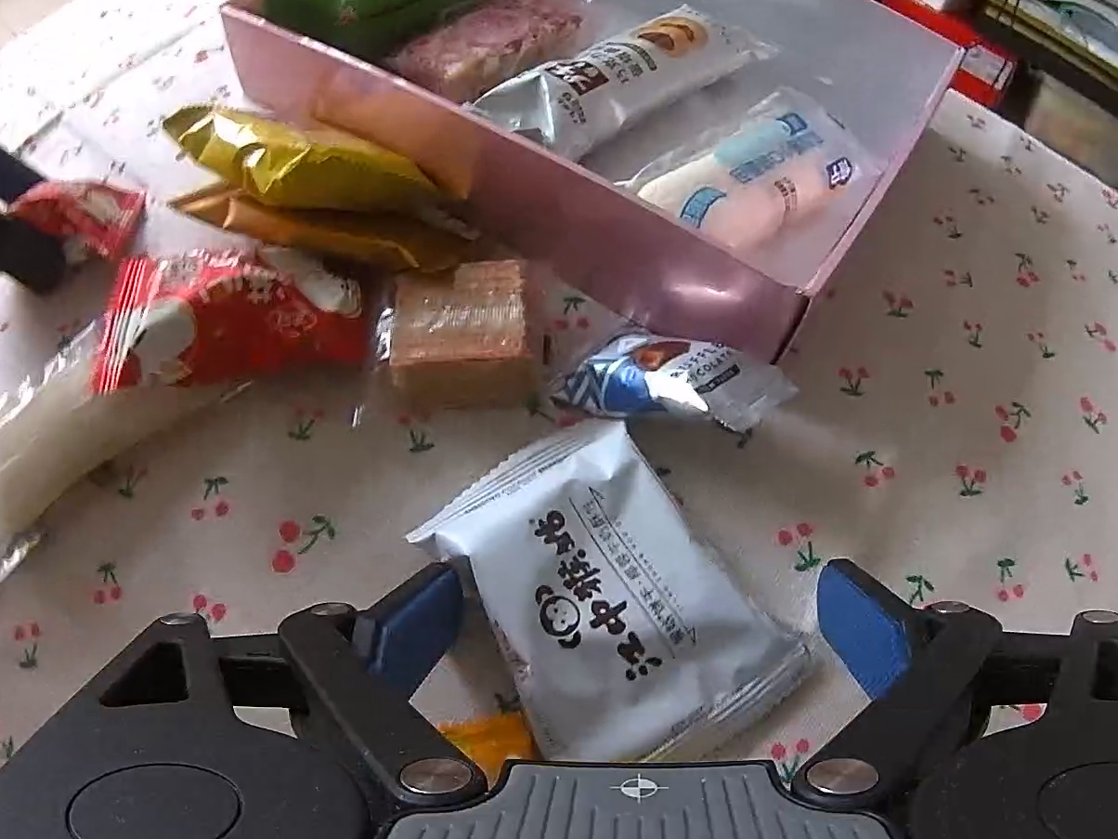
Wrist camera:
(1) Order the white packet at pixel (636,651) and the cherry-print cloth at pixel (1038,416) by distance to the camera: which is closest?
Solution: the white packet
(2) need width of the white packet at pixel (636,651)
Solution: 51 millimeters
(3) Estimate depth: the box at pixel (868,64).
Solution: 286 millimeters
